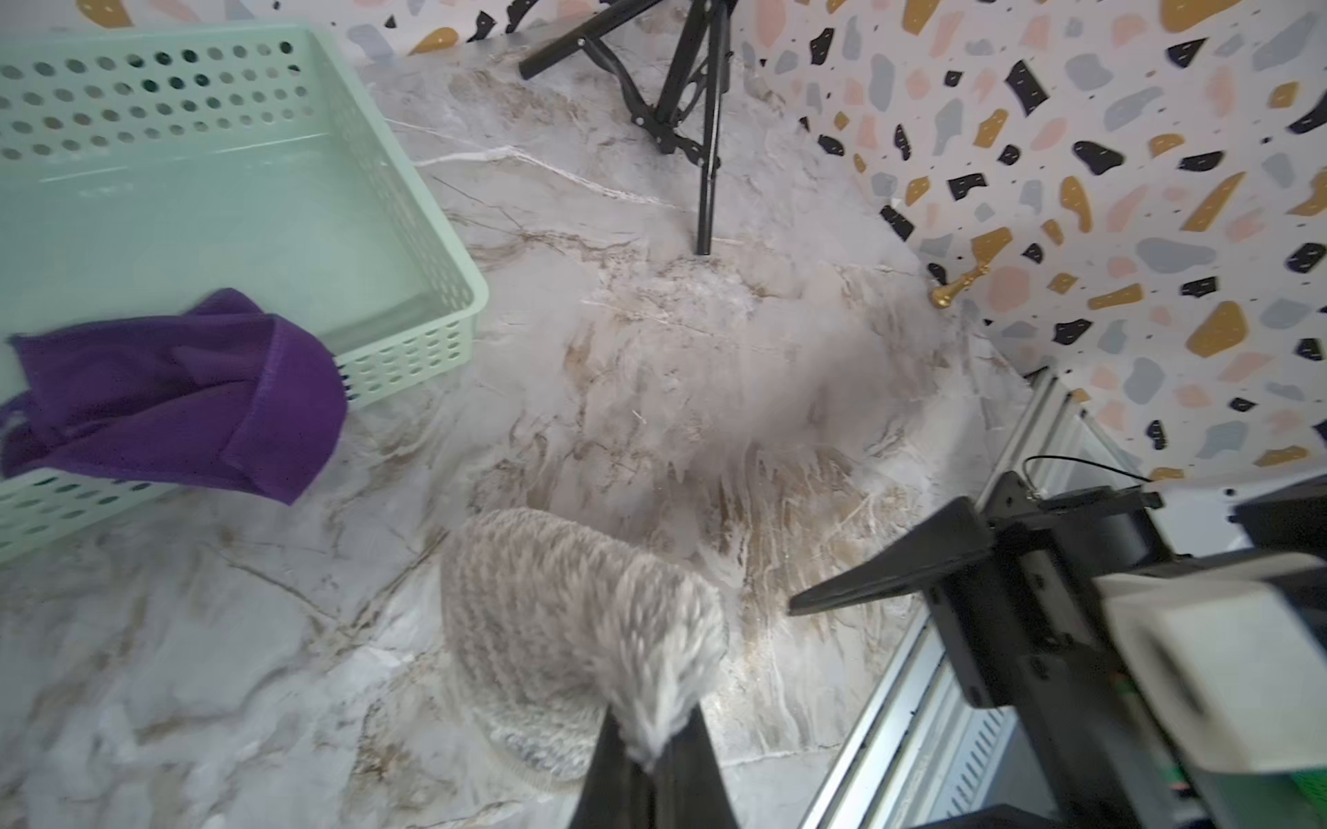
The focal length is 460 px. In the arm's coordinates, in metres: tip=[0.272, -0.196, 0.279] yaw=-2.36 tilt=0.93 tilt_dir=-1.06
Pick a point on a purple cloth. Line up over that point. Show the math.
Purple cloth: at (204, 398)
Spot straight below the gripper: (657, 688)
Error right in the image: about -0.189 m
Error up in the image: about 0.120 m
Image right, in the arm's axes = (cos(yaw), sin(yaw)) = (cos(-2.36), sin(-2.36)) = (-0.710, -0.704)
Image up, in the arm's axes = (-sin(yaw), cos(yaw)) = (0.704, -0.710)
Move = error right * image right + error up * image up = -0.189 * (-0.710, -0.704) + 0.120 * (0.704, -0.710) = (0.219, 0.048) m
Target = tip + move = (0.272, -0.196) + (0.219, 0.048) = (0.491, -0.148) m
Distance to move = sqrt(0.219^2 + 0.048^2) = 0.224 m
Lined up already (within 0.02 m)? 0.224 >= 0.02, so no
